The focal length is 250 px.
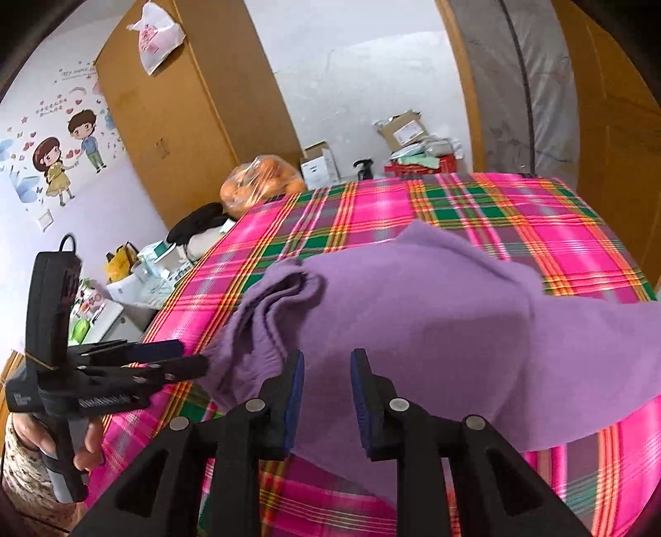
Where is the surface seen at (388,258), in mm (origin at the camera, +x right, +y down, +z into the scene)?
(55, -28, 226)

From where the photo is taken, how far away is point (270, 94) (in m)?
1.02

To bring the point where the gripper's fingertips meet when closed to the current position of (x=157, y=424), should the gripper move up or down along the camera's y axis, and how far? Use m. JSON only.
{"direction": "down", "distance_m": 0.114}

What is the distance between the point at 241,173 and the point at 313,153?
0.66 meters

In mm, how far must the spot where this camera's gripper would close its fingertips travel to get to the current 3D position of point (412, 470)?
83

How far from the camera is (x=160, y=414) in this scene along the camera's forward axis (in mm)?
218

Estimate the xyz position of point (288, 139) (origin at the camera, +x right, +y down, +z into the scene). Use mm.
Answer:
(-216, -835, 1220)

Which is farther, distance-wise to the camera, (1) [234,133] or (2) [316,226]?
(1) [234,133]

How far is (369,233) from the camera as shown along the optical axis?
35.1 centimetres

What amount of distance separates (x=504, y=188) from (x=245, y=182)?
746 mm

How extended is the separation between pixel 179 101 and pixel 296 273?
1106 millimetres

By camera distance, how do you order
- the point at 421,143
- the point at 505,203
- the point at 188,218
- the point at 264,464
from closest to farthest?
the point at 264,464 < the point at 505,203 < the point at 188,218 < the point at 421,143

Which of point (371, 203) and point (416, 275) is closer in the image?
point (416, 275)

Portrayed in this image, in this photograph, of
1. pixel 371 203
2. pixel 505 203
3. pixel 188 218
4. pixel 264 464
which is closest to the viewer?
pixel 264 464

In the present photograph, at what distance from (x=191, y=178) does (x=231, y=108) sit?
15.71 inches

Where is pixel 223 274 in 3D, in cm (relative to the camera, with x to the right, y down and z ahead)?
(-17.2, -2.6, 39.4)

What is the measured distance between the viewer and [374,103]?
1.02 m

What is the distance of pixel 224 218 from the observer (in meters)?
0.80

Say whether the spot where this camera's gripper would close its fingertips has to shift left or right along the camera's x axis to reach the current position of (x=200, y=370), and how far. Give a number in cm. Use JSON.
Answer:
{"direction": "left", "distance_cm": 10.0}

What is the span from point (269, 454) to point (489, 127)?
168.4 cm

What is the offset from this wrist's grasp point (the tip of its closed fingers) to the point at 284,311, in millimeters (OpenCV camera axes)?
(-40, -17, 97)

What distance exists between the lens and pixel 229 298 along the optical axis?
1.112 ft

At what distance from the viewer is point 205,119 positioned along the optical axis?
774 millimetres

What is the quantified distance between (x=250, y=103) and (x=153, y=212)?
3.021 ft

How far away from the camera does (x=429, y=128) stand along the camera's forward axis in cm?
101.5

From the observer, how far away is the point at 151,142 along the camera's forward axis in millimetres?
909

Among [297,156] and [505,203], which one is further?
[297,156]
